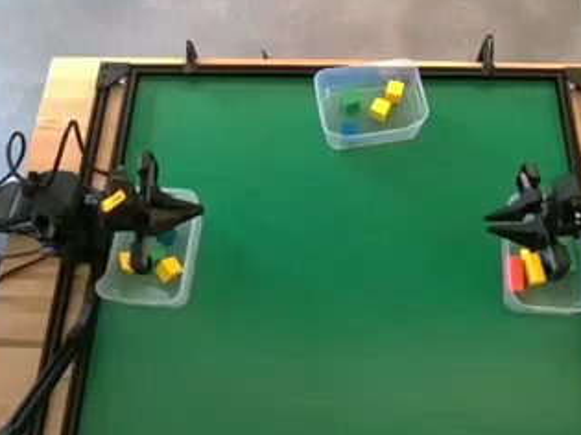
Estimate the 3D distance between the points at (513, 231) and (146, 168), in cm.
54.6
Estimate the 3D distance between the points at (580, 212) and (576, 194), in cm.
2.5
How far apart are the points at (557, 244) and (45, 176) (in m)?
0.703
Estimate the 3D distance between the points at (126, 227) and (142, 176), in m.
0.084
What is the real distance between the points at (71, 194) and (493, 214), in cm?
59.1
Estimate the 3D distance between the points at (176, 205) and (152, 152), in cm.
9.0
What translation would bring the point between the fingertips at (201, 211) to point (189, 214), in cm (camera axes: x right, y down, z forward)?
-1.6, 0.4, -1.3
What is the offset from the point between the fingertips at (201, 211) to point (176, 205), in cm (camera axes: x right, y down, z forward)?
-3.6, -0.9, -1.2
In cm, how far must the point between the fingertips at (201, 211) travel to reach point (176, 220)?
4.0
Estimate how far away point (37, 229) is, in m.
0.821
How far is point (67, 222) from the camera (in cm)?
81.0
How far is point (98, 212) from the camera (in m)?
0.841
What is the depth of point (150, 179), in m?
0.894
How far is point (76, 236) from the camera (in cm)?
91.8
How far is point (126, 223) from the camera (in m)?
0.833
